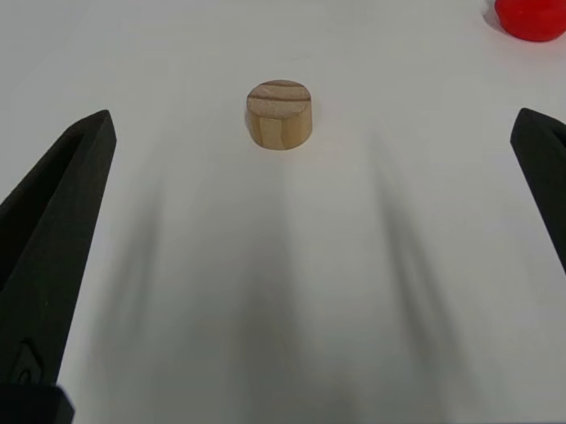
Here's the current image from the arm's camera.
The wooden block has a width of 3.1 centimetres.
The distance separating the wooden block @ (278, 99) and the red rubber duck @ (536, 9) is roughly 16.2 centimetres.
